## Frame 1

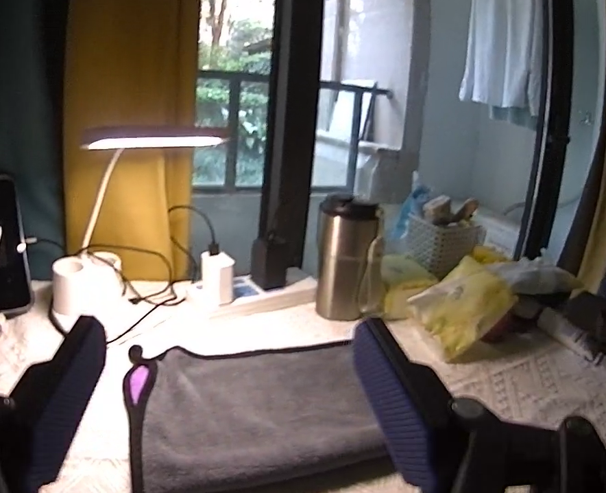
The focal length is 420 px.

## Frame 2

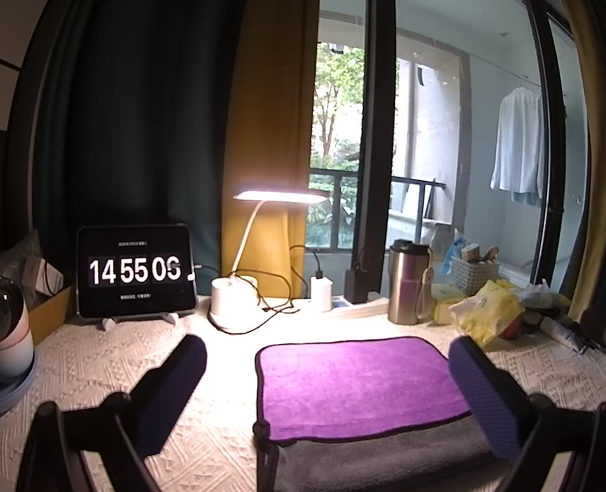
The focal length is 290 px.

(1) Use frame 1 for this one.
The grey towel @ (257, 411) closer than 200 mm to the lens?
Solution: No.
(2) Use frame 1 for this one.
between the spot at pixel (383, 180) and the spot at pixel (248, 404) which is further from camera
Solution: The spot at pixel (383, 180) is the more distant one.
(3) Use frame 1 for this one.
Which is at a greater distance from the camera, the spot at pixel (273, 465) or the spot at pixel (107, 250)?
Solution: The spot at pixel (107, 250), it's more distant.
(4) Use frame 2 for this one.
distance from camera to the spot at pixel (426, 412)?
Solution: I'd say 288 mm.
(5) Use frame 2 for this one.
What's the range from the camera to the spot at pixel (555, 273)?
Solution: 1024 mm.
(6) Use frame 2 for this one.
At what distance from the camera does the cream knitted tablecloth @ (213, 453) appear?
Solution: It's roughly 230 mm from the lens.
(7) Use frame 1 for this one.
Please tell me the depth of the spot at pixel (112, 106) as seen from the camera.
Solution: It's 445 mm away.
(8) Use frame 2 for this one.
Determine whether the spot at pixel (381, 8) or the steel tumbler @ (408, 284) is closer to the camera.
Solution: I'd say the steel tumbler @ (408, 284).
